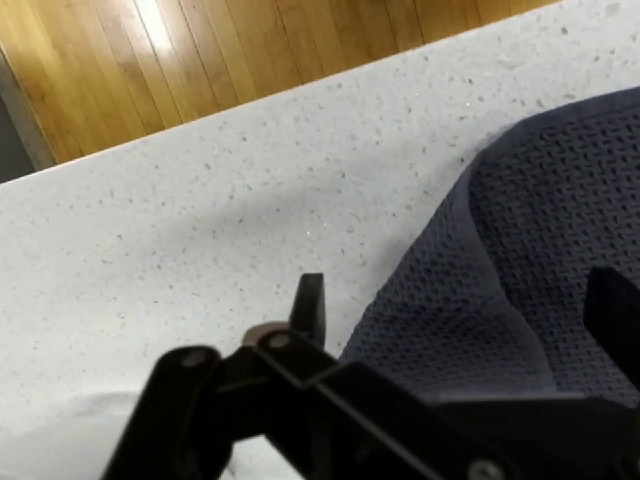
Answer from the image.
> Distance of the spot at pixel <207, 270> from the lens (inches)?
10.9 in
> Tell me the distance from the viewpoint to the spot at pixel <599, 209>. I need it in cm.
18.5 cm
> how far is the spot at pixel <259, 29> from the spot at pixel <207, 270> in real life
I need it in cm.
99.5 cm
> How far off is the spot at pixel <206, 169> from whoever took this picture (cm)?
25.2 cm
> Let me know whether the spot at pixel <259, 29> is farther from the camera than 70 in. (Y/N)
N
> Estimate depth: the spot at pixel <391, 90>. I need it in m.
0.202 m
